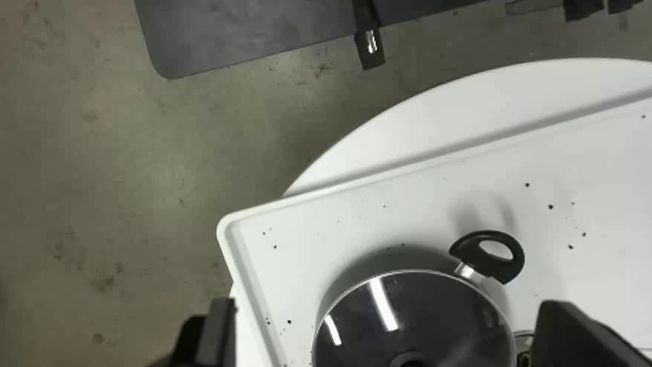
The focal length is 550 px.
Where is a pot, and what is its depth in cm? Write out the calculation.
Location: (413, 340)
Edges: (317, 324), (513, 339)
Size in pixels = sqrt((513 - 317)**2 + (339 - 324)**2) = 197 px
Real size ~ 24.1 cm
Depth = focal length * real size / size in pixels = 550 * 24.1 / 197 = 67.3 cm
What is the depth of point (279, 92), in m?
1.426
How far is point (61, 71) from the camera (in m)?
1.466
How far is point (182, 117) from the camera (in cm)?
148.0
